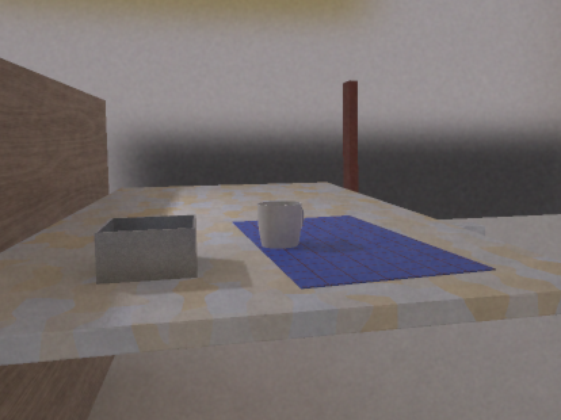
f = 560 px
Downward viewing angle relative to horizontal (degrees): 7°
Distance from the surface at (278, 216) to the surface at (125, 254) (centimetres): 26cm
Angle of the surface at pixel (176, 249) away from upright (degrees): 0°
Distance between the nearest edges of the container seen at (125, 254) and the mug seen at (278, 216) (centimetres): 11cm
